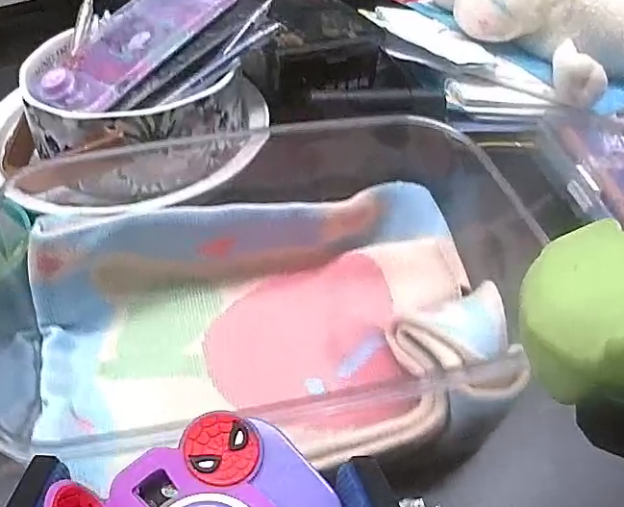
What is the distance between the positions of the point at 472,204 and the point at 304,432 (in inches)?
5.63

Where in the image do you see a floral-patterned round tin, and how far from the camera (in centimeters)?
(141, 119), 31.7 centimeters

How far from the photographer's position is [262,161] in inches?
11.41

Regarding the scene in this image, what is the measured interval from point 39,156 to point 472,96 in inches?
12.31

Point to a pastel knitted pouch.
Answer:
(199, 302)

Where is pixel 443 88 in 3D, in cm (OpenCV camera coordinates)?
(10.5, -12.7, 44.5)

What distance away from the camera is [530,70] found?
1.602 feet

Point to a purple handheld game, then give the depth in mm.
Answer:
(141, 41), 362 mm

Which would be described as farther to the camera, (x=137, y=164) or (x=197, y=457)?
(x=137, y=164)

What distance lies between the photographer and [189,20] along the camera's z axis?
36.2cm

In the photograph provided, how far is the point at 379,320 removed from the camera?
290 millimetres

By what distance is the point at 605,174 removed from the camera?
1.278ft

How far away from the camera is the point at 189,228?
0.931 feet

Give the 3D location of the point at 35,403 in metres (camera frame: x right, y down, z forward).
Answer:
(-0.120, 0.065, 0.234)

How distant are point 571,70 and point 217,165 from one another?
0.980 ft

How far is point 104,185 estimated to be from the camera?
1.010 ft

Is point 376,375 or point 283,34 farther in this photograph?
point 283,34

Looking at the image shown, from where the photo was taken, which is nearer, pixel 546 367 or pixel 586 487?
pixel 546 367

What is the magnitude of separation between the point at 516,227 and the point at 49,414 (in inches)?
8.92

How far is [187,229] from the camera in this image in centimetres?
28.4
